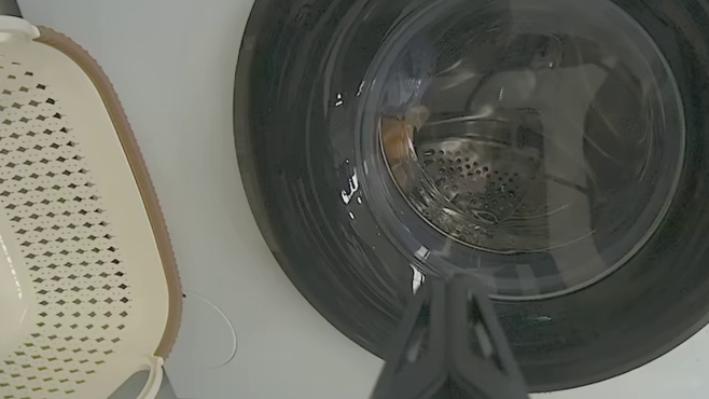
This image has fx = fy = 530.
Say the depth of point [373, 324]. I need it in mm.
485
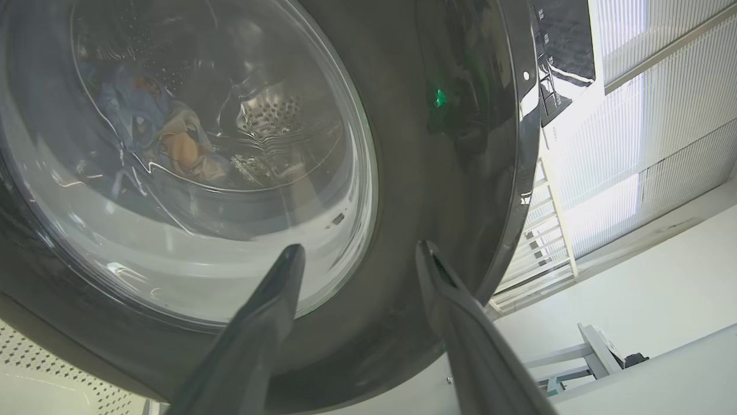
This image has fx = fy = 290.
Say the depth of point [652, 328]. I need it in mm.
1453
